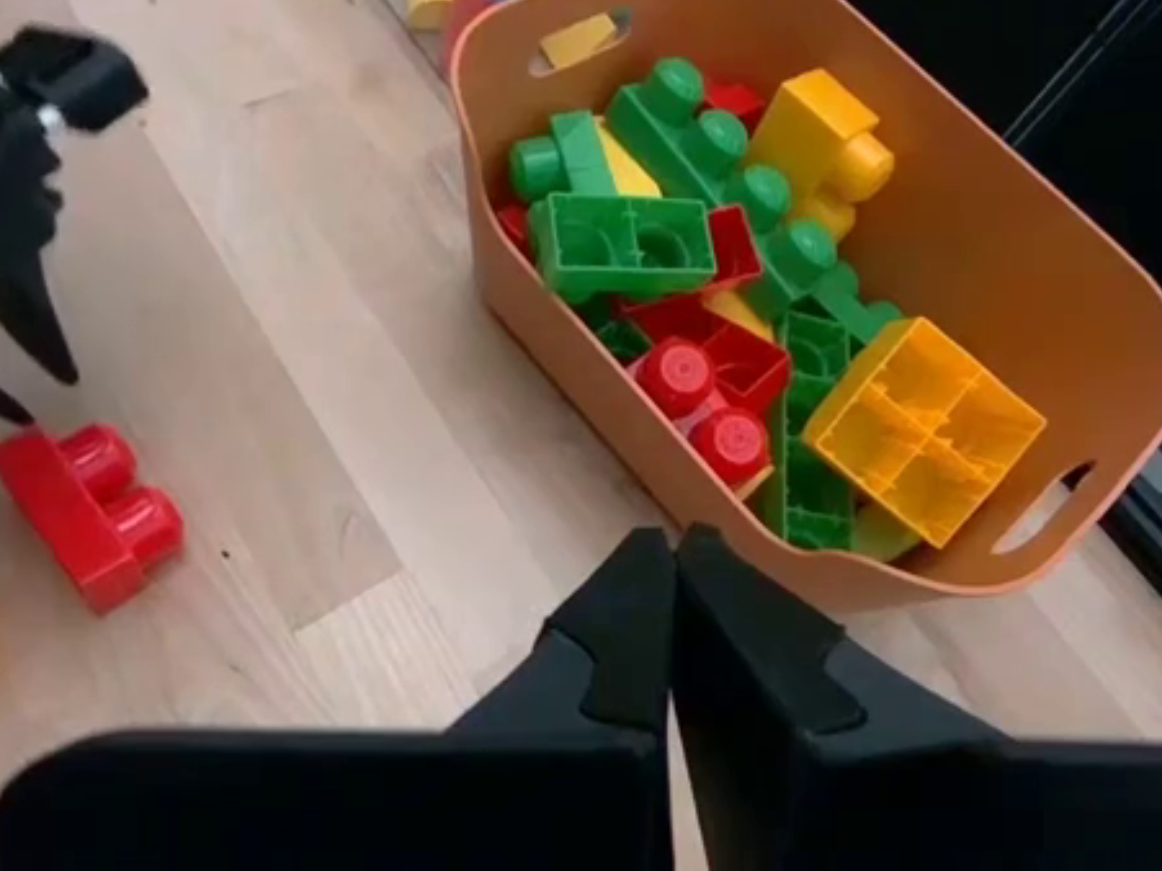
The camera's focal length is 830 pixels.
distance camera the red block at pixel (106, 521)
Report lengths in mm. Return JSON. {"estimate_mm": 289}
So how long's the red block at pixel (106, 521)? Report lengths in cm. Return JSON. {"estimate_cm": 6.3}
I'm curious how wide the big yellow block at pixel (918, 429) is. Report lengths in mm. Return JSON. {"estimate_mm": 71}
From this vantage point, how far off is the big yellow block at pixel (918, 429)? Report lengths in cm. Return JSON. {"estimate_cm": 31.9}
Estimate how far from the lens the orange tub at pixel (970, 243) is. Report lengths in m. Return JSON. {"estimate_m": 0.364}
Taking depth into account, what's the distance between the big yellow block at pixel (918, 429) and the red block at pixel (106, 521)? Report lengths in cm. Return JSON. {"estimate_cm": 29.9}
